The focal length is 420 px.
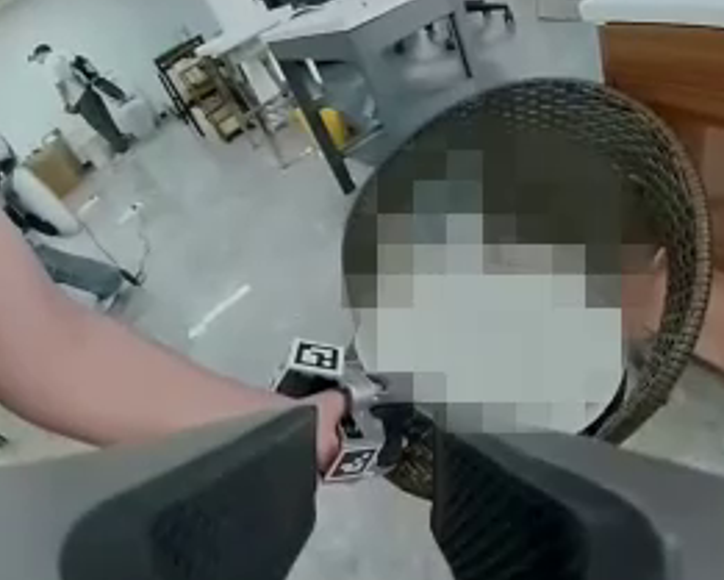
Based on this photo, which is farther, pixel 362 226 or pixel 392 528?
pixel 392 528

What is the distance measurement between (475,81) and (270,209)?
1.285m

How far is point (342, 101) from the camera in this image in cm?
157.4

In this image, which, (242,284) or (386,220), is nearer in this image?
(386,220)

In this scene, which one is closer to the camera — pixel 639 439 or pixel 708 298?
pixel 708 298

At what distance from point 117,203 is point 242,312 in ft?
8.479

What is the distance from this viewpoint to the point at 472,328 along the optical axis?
0.650m

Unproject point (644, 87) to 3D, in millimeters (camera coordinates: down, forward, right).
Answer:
(-248, 428, 365)

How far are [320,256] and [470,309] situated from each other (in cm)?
105.9

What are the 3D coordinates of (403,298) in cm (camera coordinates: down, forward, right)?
(1.6, 73.7, 7.3)

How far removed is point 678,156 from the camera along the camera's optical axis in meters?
0.363

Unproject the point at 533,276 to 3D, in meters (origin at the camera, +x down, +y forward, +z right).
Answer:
(-0.017, 0.661, 0.283)

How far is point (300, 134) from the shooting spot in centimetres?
267.2

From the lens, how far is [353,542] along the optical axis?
89.1cm

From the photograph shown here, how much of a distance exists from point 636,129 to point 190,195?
283.7cm

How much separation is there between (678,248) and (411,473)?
1.323ft

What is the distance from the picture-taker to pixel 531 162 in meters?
0.585

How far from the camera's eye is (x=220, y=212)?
7.735 feet

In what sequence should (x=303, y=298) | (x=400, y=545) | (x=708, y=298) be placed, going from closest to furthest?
(x=708, y=298)
(x=400, y=545)
(x=303, y=298)

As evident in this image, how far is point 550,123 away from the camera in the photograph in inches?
20.82

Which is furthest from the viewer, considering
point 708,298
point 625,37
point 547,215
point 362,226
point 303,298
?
point 303,298

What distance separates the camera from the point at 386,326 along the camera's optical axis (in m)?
0.714

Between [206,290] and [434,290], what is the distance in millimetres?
1384
